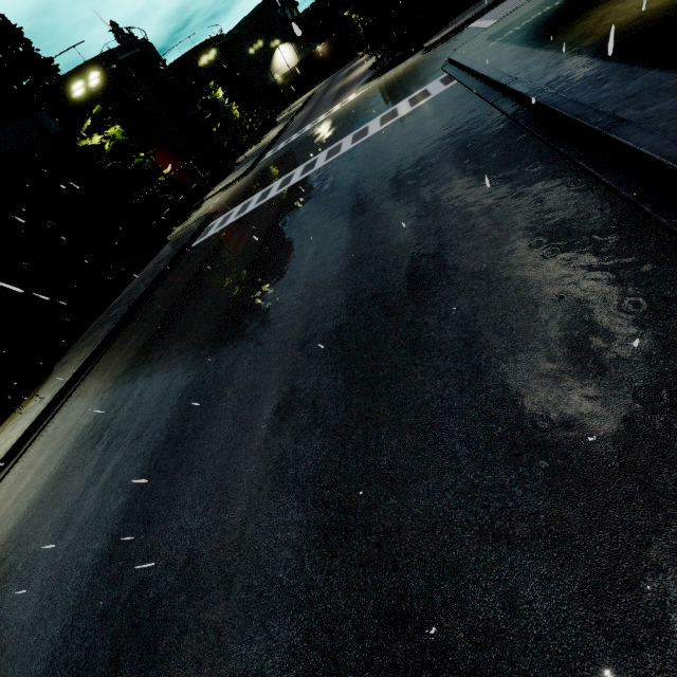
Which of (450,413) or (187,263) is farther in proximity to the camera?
(187,263)

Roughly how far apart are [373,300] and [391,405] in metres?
2.21

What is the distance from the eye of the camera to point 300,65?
69.4 metres

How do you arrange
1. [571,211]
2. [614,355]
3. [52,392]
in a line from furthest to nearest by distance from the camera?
[52,392] → [571,211] → [614,355]

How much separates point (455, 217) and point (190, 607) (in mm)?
6743

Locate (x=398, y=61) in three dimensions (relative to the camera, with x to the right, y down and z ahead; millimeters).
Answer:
(4351, -20136, 24641)

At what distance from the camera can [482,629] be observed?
229 centimetres

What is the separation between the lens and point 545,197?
5.17 m

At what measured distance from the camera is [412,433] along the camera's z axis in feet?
11.8

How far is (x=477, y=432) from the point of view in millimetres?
3240

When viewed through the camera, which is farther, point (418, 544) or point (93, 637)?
point (93, 637)

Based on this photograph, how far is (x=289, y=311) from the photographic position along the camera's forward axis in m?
7.04

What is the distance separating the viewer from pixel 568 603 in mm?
2174

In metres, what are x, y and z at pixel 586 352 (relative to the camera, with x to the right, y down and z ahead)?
(2.36, 0.14, 3.21)

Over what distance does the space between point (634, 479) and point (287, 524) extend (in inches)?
122

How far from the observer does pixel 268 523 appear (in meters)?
3.77

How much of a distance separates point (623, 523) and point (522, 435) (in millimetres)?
870

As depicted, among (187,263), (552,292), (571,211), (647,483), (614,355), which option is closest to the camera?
(647,483)

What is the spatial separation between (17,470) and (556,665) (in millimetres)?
12173

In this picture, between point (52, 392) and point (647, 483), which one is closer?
point (647, 483)

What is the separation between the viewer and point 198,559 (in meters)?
3.94

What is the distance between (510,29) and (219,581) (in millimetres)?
18817

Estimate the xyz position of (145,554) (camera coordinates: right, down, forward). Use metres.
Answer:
(-2.52, 2.83, 4.43)
